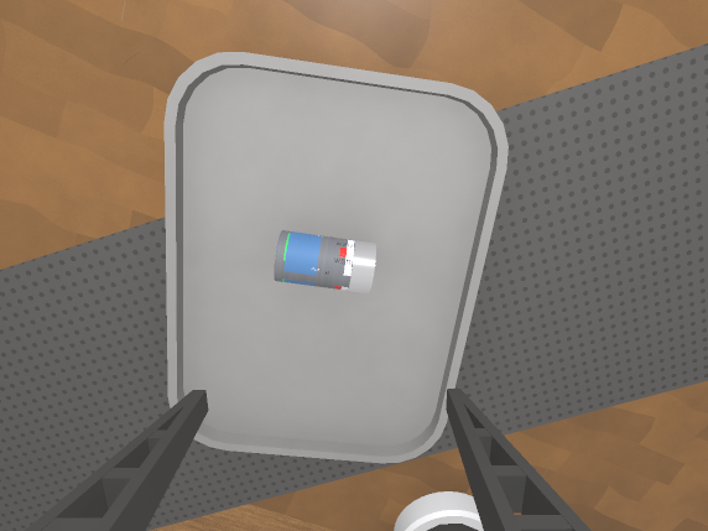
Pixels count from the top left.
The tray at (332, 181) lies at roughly 259 millimeters from the camera.
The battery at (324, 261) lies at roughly 242 millimeters from the camera.
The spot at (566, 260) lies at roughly 281 millimeters from the camera.
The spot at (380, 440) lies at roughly 323 millimeters from the camera.
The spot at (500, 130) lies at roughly 240 millimeters from the camera.
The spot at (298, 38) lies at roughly 237 millimeters from the camera.
